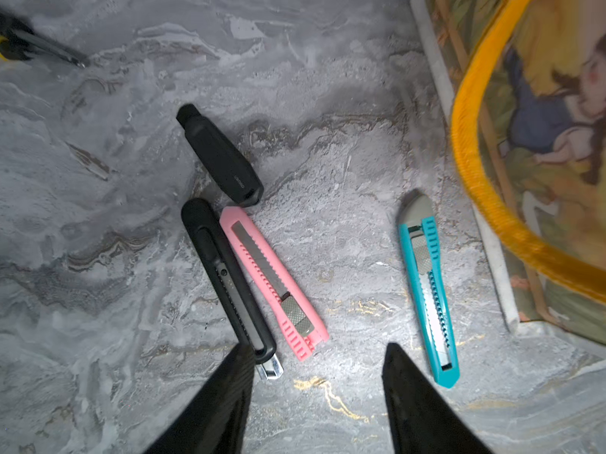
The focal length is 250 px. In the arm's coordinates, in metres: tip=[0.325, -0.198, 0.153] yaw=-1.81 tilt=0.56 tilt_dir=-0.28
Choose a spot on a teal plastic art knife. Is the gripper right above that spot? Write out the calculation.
Teal plastic art knife: at (419, 241)
Going straight down, the gripper lands at: (315, 288)
Error right in the picture ~ 0.089 m
Error up in the picture ~ 0.040 m
Picture right, in the arm's axes = (cos(yaw), sin(yaw)) = (cos(-1.81), sin(-1.81)) = (-0.237, -0.972)
Picture up, in the arm's axes = (-sin(yaw), cos(yaw)) = (0.972, -0.237)
Move = error right * picture right + error up * picture up = 0.089 * (-0.237, -0.972) + 0.040 * (0.972, -0.237) = (0.018, -0.096) m
Target = tip + move = (0.325, -0.198) + (0.018, -0.096) = (0.343, -0.294) m
Distance to move = sqrt(0.018**2 + (-0.096)**2) = 0.098 m
Lined up (within 0.02 m)? 0.098 >= 0.02, so no
